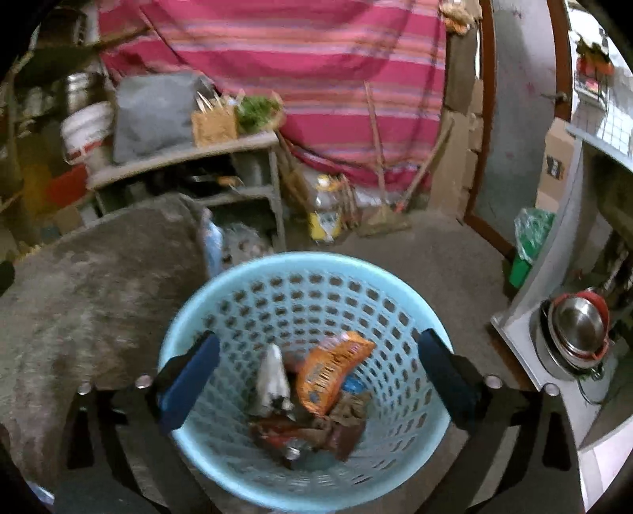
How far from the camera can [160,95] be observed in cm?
57.6

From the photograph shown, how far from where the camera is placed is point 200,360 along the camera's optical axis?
8.7 centimetres

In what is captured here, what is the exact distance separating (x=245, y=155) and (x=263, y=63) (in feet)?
1.654

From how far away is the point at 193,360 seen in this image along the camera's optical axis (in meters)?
0.081

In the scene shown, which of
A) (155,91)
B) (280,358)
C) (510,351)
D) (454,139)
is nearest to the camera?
(280,358)

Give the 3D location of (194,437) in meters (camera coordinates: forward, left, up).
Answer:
(0.126, 0.090, -0.130)

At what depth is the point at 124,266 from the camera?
10.71 inches

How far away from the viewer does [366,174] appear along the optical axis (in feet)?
4.174

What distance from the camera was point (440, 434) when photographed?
0.119 m

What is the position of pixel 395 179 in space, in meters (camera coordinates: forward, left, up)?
(1.324, -0.456, 0.475)

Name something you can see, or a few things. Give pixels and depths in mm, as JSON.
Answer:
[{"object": "white crumpled wrapper", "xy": [273, 380], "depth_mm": 273}, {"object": "orange snack wrapper", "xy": [328, 372], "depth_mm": 301}, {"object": "light blue perforated basket", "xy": [301, 293], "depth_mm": 298}]

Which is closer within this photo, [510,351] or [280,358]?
[280,358]

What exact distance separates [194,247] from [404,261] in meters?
0.946

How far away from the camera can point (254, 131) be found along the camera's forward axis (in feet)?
2.662

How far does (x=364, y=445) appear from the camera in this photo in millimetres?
258

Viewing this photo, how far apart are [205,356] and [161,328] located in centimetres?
15.2

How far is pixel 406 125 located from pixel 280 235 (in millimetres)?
937

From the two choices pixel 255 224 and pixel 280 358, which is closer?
pixel 280 358
